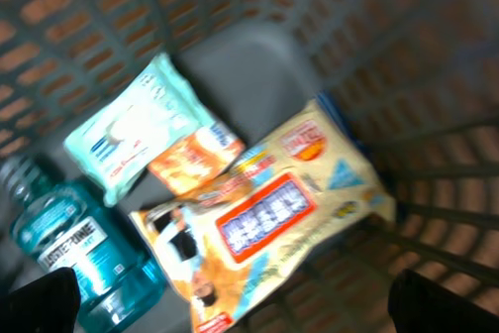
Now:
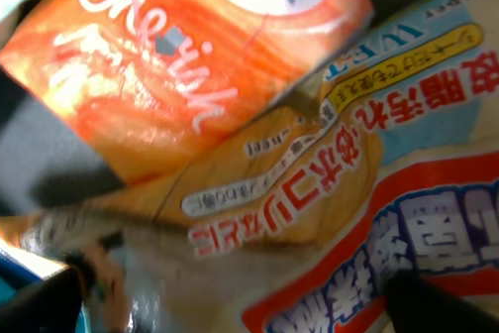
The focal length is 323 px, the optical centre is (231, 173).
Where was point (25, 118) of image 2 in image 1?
[145, 186]
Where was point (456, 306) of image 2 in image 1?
on the gripper
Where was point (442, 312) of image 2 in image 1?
on the gripper
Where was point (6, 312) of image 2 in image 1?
on the gripper
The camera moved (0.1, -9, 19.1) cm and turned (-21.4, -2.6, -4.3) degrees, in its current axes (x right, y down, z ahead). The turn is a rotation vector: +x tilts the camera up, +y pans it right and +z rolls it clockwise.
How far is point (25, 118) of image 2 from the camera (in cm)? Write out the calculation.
In image 1: (145, 186)
Lens distortion: small
With the camera's turn undone = (145, 186) rotated by (21.4, 2.6, 4.3) degrees = (160, 55)
Parallax in x = 160 − 25 = 135 px
Pixels from centre = 160 − 231 = -71 px
Depth = (focal length × move right − pixels from centre × move ahead) / parallax = (323 × 0.1 − (-71) × 19.1) / 135 = (32.3 − (-1356.1)) / 135 = 1388.4 / 135 = 10.3 cm
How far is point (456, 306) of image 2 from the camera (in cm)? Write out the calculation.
In image 1: it moves with the camera, so can't triangulate
Depth ≈ 7.0 cm
